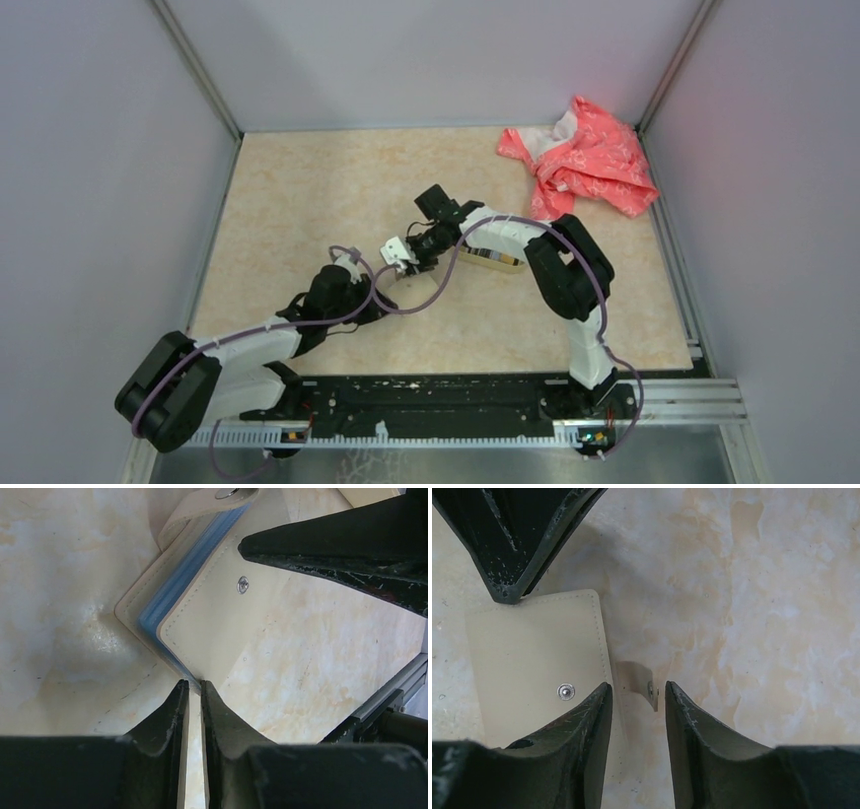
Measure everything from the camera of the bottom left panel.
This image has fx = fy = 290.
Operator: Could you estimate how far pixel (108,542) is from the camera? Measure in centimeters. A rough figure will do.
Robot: 13 centimeters
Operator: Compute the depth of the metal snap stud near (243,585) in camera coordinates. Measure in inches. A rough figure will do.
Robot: 6 inches
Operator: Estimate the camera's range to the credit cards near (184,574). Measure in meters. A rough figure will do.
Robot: 0.14 meters
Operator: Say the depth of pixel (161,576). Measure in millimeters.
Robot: 142 millimeters
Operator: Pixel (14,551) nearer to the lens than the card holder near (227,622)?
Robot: yes
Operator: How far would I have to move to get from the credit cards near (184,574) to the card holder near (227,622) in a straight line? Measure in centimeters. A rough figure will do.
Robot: 3 centimeters
